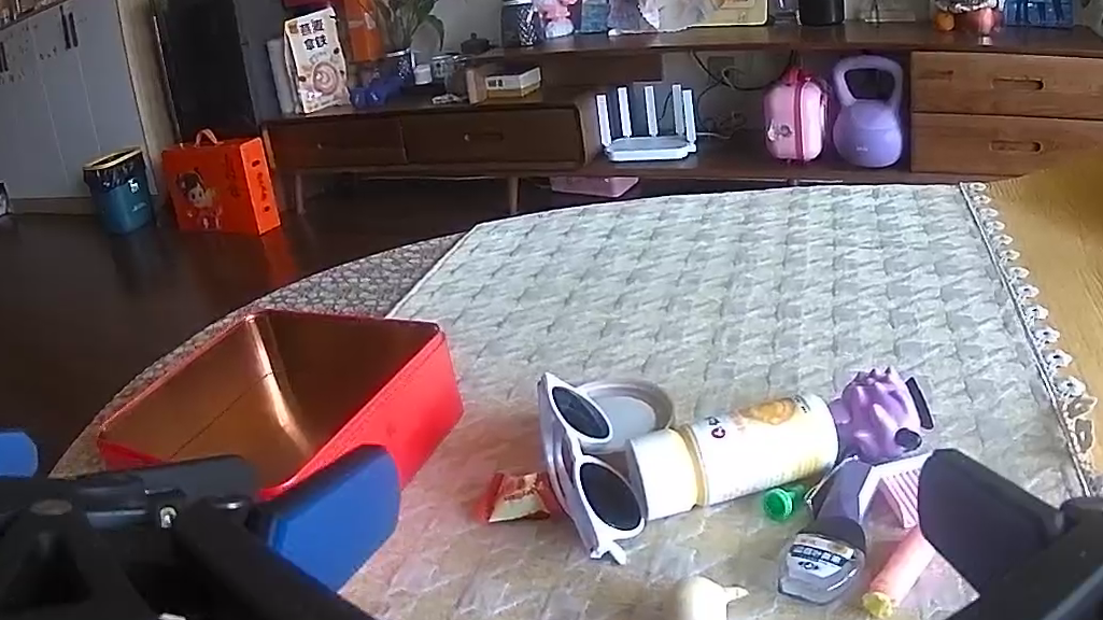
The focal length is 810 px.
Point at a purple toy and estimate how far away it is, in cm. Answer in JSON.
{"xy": [879, 414], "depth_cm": 40.9}
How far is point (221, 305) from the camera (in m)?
1.94
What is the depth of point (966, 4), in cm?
174.5
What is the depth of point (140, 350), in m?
1.74
